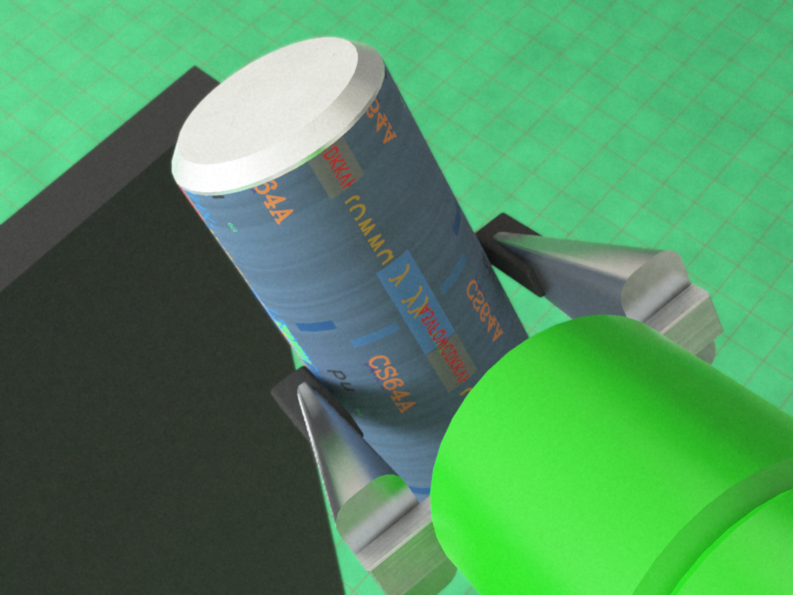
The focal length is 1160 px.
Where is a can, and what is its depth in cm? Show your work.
Pixel: (350, 240)
Edge pixels: (276, 324), (456, 198)
Apparent span = sqrt((456 - 276)**2 + (324 - 198)**2) = 220 px
Actual span ~ 5.1 cm
Distance from the camera = focal length * actual span / apparent span = 1160 * 5.1 / 220 = 26.9 cm
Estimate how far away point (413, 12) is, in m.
1.616
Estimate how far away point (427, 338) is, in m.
0.267
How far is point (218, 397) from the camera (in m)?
0.531
